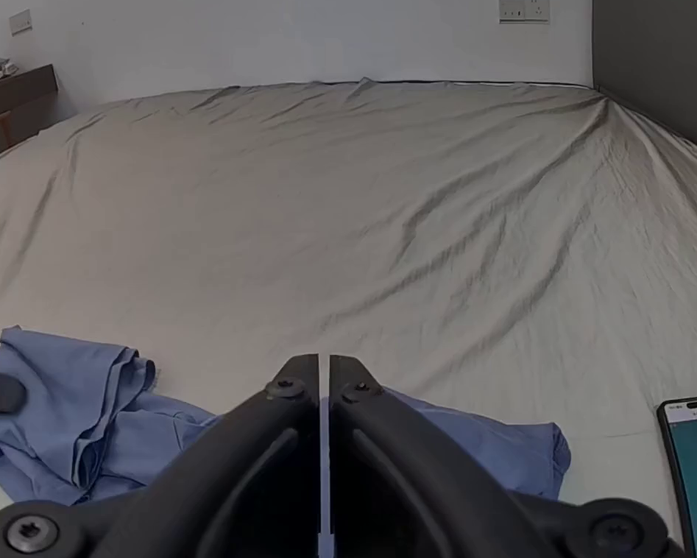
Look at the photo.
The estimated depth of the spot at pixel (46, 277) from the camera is 465 mm.
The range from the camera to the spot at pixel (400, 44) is 1206 mm.
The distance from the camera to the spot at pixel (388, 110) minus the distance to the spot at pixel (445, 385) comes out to 645 mm.
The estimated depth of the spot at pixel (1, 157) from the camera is 962 mm.
